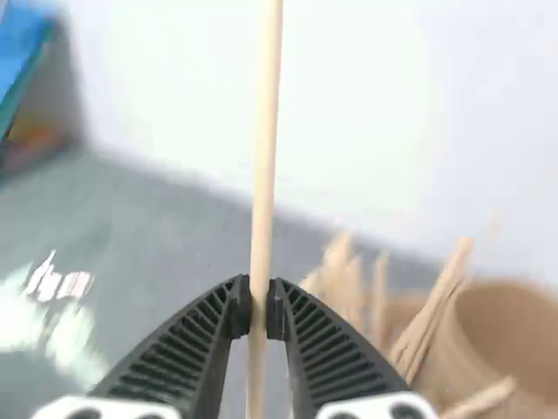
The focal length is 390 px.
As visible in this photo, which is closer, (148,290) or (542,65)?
(542,65)

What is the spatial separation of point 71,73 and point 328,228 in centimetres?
42.9

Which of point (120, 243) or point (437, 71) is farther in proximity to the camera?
point (120, 243)

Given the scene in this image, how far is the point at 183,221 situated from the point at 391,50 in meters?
0.317

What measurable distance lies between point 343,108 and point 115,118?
1.127ft

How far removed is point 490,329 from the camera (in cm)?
22.9

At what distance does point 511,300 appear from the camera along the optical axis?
0.219 m

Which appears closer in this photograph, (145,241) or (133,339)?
(133,339)

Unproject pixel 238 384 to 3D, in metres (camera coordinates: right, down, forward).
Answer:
(-0.044, 0.154, 0.349)

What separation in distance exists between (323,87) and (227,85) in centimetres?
12.3

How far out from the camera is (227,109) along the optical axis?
50.5 cm

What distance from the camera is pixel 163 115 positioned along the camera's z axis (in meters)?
0.546

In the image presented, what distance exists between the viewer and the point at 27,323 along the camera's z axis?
1.226 ft

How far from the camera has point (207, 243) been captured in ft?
1.583

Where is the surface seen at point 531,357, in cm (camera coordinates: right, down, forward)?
(13.6, 8.2, 22.0)

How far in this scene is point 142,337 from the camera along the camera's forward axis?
37.6 cm

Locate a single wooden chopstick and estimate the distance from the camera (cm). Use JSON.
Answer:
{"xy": [266, 130], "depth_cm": 11.0}

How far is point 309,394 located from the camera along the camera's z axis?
0.268ft
